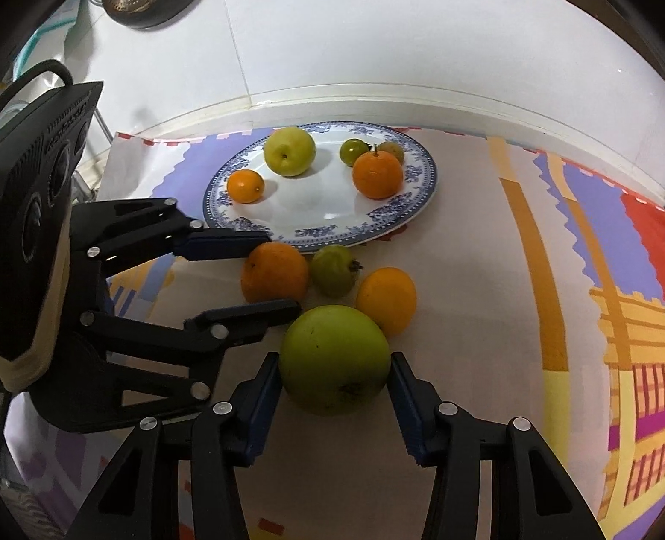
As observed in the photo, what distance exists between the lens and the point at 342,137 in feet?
0.903

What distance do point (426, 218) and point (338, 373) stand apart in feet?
0.477

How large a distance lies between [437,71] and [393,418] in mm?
333

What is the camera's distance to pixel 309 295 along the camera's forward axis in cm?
15.8

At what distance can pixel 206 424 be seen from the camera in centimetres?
6.1

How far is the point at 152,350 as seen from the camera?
0.266 ft

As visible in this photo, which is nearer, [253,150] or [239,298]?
[239,298]

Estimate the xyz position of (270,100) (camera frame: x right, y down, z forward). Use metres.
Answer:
(-0.085, -0.233, 0.299)

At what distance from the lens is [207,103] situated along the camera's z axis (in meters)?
0.311

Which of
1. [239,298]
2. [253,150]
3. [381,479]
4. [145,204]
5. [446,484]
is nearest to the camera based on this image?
[446,484]

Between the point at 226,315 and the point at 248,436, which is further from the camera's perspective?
the point at 226,315

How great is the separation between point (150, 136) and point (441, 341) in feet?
1.771

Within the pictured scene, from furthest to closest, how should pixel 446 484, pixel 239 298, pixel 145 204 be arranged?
pixel 239 298 → pixel 145 204 → pixel 446 484

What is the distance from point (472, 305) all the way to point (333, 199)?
0.135 m

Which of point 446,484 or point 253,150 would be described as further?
point 253,150

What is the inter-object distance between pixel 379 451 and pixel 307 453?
0.116ft

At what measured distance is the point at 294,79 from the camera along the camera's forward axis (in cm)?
27.0

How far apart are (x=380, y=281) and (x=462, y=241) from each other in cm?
8.8

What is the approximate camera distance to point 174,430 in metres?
0.061

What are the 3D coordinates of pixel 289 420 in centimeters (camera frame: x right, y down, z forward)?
(-2.2, 7.7, 11.8)

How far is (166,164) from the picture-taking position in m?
0.338

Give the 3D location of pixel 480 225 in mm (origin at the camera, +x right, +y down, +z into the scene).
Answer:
(116, -37, 182)

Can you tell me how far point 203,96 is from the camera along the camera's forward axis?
300mm
